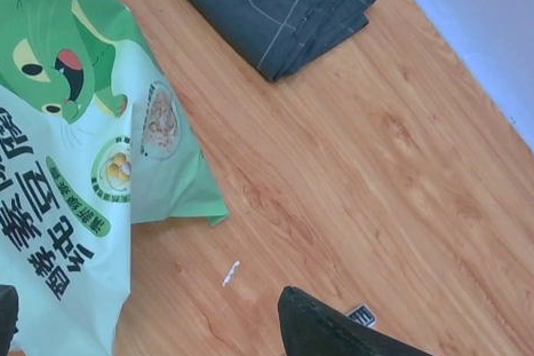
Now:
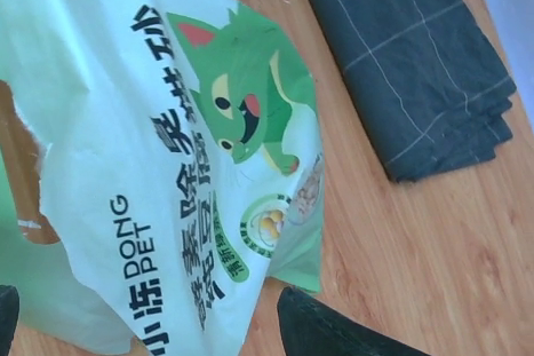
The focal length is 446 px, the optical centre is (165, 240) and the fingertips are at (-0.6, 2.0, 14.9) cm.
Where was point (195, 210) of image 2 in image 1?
[11, 184]
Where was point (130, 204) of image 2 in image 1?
out of view
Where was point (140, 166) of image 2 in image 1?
out of view
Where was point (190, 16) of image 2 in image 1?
out of view
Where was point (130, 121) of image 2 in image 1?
out of view
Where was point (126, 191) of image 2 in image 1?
out of view
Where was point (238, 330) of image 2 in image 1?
[118, 281]
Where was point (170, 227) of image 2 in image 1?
out of view
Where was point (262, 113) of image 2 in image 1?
[85, 64]
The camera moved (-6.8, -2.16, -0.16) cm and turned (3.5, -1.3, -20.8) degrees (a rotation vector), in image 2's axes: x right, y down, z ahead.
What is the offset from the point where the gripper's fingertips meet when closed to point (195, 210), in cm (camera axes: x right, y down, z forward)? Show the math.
In image 1: (11, 184)
Lens distortion: small
Corrected for the turn = (11, 184) rotated by (-3.5, 1.3, 20.8) degrees = (48, 163)
Parallax in x = 48 - 195 = -147 px
Pixels from centre = 48 - 165 = -117 px
Depth = (focal length × move right - pixels from centre × move ahead) / parallax = (446 × (-6.8) - (-117) × (-0.16)) / (-147) = (-3032.8 - 18.72) / (-147) = -3051.52 / (-147) = 20.8 cm
Right of the camera = (x - centre x) × depth / focal length = (195 - 165) × 20.8 / 446 = 1.4 cm
Down from the camera = (y - centre y) × depth / focal length = (210 - 240) × 20.8 / 446 = -1.4 cm
From the fingertips = (right, down, depth) - fingertips = (1.4, -1.4, 20.8) - (-0.6, 2.0, 14.9) = (2.0, -3.4, 5.9) cm
Would the fingertips close on that exact spot? no
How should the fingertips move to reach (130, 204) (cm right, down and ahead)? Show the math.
In image 1: out of view, so can't triangulate
Depth ≈ 16.9 cm
Right of the camera = (x - centre x) × depth / focal length = (130 - 165) × 16.9 / 446 = -1.3 cm
Down from the camera = (y - centre y) × depth / focal length = (204 - 240) × 16.9 / 446 = -1.4 cm
From the fingertips = (right, down, depth) - fingertips = (-1.3, -1.4, 16.9) - (-0.6, 2.0, 14.9) = (-0.7, -3.4, 2.0) cm
Would the fingertips close on that exact spot? no
